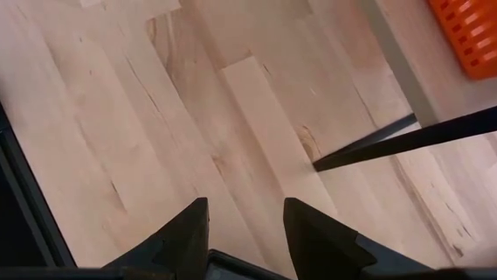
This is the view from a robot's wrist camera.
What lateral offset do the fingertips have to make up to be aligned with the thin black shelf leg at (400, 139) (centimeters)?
Right 10.5 cm

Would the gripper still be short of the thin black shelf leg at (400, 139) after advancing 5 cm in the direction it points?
Yes

